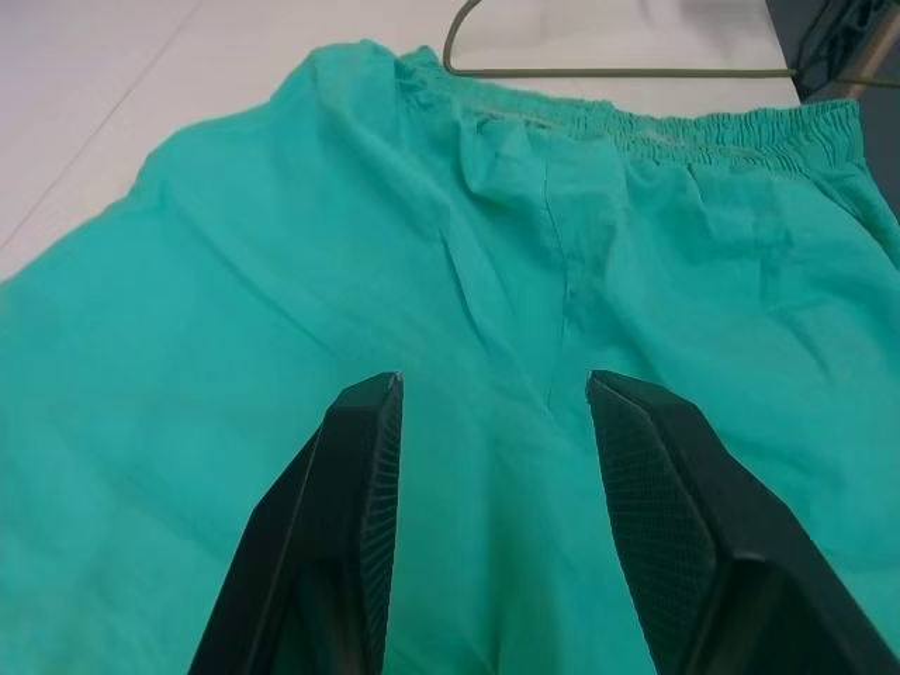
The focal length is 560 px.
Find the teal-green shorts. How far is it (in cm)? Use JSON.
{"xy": [492, 242], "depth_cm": 22.9}
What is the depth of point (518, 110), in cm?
28.6
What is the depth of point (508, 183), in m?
0.230
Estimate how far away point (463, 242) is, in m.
0.224
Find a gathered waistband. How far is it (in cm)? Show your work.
Pixel: (817, 137)
Edges: (417, 87), (861, 143)
Span in pixels = √((861 − 417)² + (143 − 87)²) = 448 px
Physical span ≈ 20.6 cm
Distance = focal length × physical span / span in pixels = 560 × 20.6 / 448 = 25.8 cm
